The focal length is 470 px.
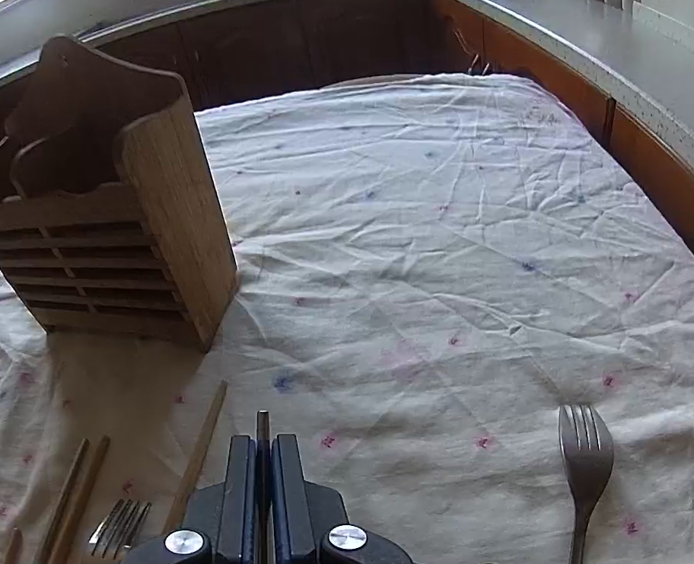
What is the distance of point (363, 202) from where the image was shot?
359 millimetres

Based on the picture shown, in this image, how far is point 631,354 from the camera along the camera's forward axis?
0.234 meters

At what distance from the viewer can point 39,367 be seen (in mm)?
262

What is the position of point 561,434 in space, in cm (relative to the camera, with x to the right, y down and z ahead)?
(10.8, 7.0, 20.4)

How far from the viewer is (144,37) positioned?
116.3 cm

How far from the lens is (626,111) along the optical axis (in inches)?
17.31

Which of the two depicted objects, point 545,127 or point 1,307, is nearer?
point 1,307

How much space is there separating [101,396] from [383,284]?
0.185 meters

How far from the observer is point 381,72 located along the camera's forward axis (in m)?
1.311

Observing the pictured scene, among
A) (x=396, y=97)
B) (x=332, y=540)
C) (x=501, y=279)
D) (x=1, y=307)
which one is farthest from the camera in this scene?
(x=396, y=97)

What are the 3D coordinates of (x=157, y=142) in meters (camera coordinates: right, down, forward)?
(-0.085, -0.067, 0.200)

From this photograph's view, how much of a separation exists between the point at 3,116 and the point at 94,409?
5.074ft

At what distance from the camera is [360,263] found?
1.007 feet

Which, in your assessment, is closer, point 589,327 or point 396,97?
point 589,327

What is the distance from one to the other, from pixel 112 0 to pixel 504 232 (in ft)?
6.275

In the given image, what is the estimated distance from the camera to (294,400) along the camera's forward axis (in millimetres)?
235

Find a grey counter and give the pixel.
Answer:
(627, 34)

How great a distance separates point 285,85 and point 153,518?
1.343 meters
